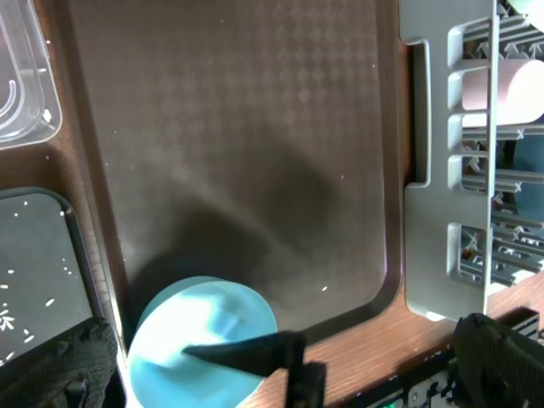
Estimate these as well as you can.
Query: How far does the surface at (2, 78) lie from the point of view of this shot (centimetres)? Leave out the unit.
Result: 24.1
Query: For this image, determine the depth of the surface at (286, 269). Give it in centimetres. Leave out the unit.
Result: 36.5
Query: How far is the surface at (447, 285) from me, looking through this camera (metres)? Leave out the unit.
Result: 0.394
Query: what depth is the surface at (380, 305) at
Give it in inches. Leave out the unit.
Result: 16.7
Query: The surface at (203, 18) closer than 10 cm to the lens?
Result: no
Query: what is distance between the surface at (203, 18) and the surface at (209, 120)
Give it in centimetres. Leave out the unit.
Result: 8.0
